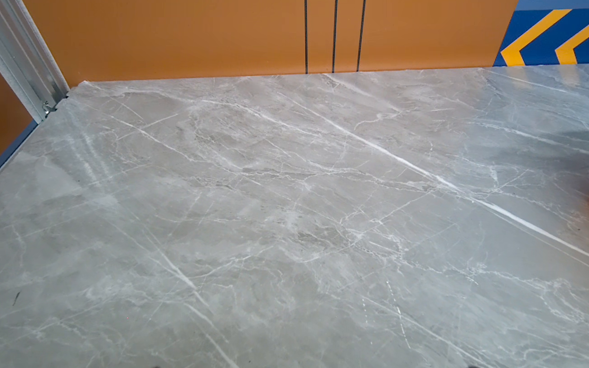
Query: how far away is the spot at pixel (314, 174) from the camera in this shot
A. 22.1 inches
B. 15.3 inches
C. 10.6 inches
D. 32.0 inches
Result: C. 10.6 inches
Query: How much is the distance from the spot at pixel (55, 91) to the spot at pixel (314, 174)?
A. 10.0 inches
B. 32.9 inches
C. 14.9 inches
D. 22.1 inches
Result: C. 14.9 inches
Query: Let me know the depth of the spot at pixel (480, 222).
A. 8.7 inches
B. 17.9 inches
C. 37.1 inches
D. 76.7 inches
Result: A. 8.7 inches
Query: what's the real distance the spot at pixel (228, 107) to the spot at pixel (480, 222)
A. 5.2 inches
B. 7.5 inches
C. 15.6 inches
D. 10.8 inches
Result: D. 10.8 inches
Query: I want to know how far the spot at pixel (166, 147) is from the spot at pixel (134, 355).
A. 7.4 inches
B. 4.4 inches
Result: A. 7.4 inches
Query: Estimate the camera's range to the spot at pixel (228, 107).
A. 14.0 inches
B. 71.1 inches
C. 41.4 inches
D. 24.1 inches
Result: A. 14.0 inches
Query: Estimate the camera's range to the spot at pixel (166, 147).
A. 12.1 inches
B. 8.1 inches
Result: A. 12.1 inches
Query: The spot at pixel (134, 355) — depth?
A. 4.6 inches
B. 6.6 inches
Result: B. 6.6 inches
